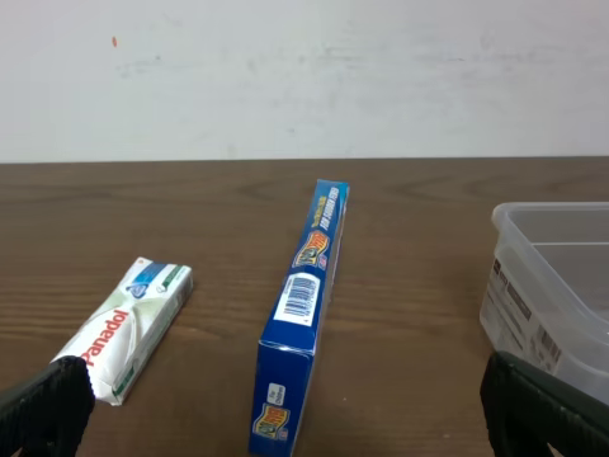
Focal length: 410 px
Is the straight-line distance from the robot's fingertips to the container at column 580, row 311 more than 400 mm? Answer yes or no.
No
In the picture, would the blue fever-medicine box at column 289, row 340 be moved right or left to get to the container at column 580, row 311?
right
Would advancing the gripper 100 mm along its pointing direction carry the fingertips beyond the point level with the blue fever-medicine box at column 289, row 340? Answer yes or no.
Yes
